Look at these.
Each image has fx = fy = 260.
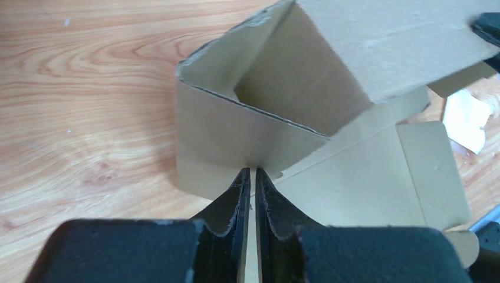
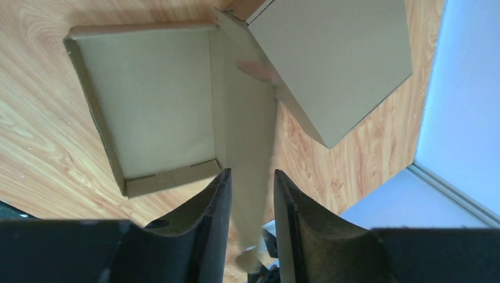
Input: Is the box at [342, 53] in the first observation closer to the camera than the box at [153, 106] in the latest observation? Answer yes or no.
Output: Yes.
